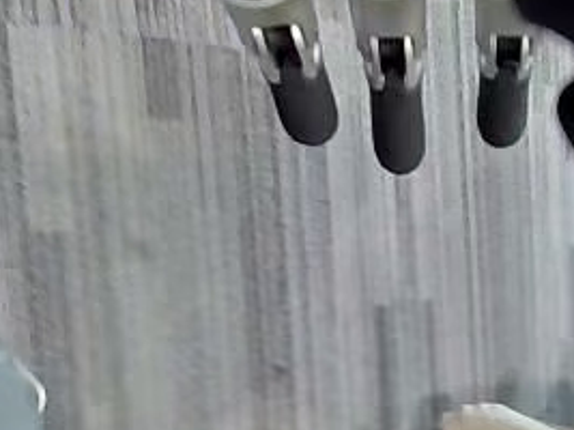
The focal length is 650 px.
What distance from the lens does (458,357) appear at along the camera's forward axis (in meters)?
0.80

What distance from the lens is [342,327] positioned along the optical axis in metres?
0.73

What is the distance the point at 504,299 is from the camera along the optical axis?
2.751 feet

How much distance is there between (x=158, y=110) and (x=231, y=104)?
6.9 centimetres

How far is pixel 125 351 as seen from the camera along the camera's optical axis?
2.088ft

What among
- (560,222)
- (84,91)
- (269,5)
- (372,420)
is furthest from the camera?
(560,222)

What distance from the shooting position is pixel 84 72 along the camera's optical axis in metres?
0.63

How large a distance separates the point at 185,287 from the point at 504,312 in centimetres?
42.4

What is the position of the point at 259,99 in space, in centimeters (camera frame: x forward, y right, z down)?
(69.6, -2.4, -11.4)

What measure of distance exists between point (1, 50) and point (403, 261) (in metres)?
0.43

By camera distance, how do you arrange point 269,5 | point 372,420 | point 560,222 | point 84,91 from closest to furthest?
point 269,5 → point 84,91 → point 372,420 → point 560,222

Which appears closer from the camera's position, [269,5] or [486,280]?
[269,5]

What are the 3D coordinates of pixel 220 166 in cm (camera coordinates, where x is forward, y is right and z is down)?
(67.8, -6.0, -4.5)

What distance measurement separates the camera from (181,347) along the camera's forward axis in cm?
65.8

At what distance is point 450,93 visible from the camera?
2.643ft

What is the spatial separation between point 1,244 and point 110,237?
0.260 ft

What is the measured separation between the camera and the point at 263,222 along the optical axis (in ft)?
2.28

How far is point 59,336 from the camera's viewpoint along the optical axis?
615 mm

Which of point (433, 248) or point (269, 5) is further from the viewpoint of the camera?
point (433, 248)

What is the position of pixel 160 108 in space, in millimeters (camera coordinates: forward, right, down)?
(655, -109, -95)

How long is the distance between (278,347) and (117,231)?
0.19 m

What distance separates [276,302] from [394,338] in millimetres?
159

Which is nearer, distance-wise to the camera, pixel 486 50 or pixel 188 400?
pixel 486 50
